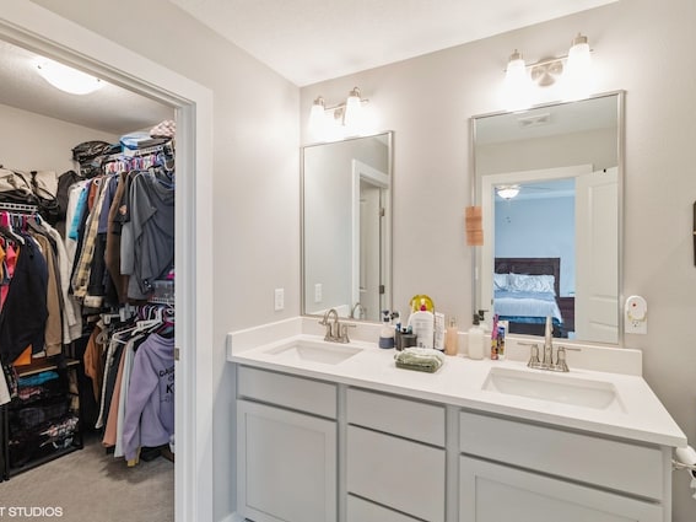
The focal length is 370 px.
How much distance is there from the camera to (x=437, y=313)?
73.4 inches

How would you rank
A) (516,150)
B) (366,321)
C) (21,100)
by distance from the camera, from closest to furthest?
1. (516,150)
2. (366,321)
3. (21,100)

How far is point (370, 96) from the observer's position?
2074mm

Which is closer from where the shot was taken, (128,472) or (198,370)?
(198,370)

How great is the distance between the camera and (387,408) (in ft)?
4.66

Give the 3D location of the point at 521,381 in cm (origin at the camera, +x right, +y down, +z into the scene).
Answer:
(74, 51, 154)

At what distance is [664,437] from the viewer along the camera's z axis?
100cm

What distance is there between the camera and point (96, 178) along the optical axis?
2.60 m

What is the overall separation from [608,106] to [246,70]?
1698 mm

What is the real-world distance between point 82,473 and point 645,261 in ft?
10.8

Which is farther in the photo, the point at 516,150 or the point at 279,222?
the point at 279,222

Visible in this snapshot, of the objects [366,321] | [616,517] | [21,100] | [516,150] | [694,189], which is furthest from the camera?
[21,100]

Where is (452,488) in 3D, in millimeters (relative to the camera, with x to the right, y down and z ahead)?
(376, 816, 1304)

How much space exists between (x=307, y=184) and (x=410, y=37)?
97cm

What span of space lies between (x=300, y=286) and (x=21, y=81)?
7.07 ft

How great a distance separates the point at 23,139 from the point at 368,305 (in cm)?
284

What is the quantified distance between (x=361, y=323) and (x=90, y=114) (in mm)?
2625

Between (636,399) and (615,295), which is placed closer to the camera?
(636,399)

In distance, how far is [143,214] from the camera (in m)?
2.25

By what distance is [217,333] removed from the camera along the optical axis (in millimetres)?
1750

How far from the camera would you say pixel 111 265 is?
90.9 inches

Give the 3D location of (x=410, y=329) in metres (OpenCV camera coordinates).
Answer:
(0.31, 0.34, 1.82)

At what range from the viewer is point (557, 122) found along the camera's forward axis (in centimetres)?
163
